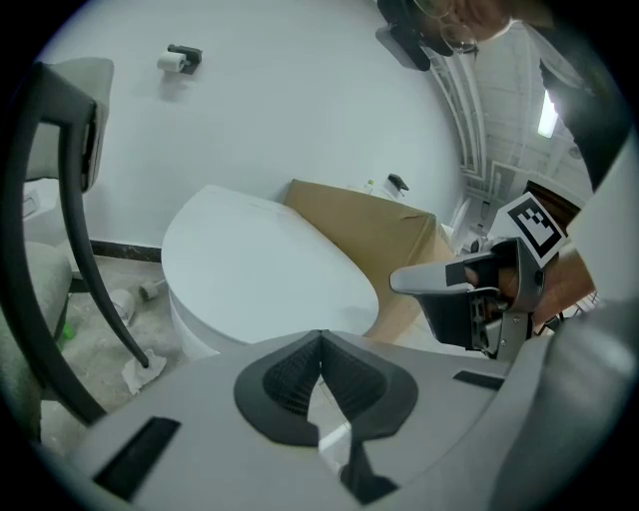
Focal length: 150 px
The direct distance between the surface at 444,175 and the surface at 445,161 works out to 23.3 cm.
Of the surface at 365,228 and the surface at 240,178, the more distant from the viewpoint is the surface at 240,178.
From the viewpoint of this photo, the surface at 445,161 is 163.6 cm away.
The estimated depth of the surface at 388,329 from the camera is 41.1 cm.
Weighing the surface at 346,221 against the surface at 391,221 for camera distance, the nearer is the surface at 391,221.
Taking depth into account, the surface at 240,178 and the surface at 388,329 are 93.6 cm apart.
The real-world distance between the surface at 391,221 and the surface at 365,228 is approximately 7.6 cm.
